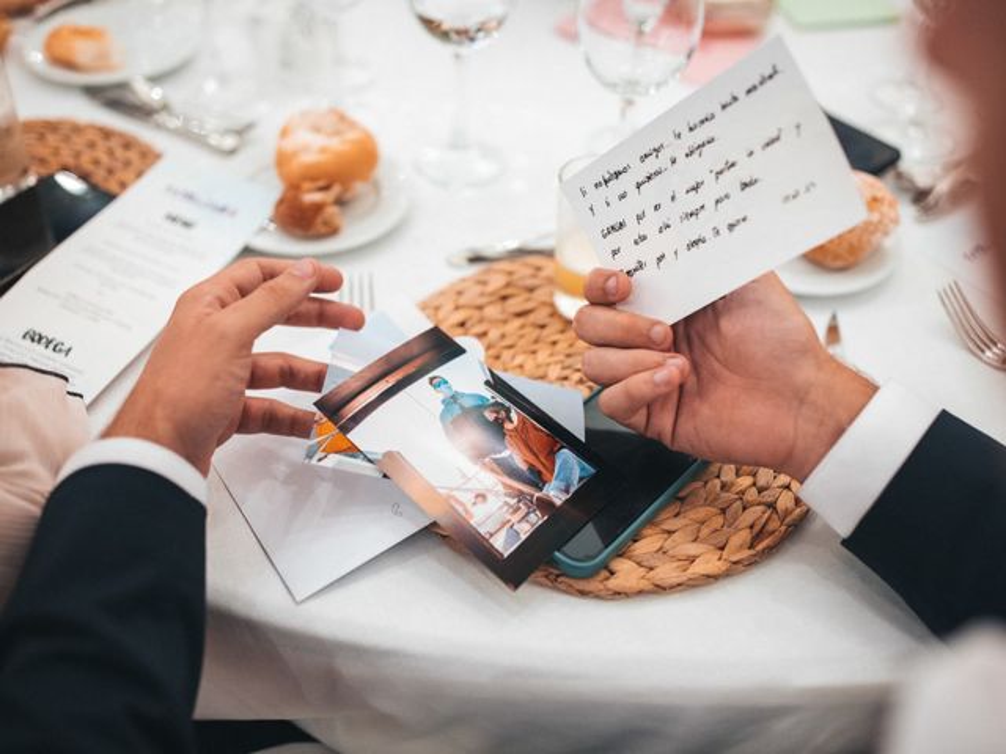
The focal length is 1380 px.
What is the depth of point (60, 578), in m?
0.72
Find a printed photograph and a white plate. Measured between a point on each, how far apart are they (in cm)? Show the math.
Printed photograph: at (459, 445), depth ≈ 83.2 cm
White plate: at (356, 215), depth ≈ 110.2 cm
Offset across the image ≈ 19.3 cm
Depth offset = 110.2 - 83.2 = 27.0 cm
Straight-line distance = √(offset across the image² + depth offset²) = √(19.3² + 27.0²) = 33.2 cm
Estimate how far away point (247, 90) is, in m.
1.28
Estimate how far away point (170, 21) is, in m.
1.35
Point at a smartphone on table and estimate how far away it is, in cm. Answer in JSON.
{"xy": [634, 498], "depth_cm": 82.3}
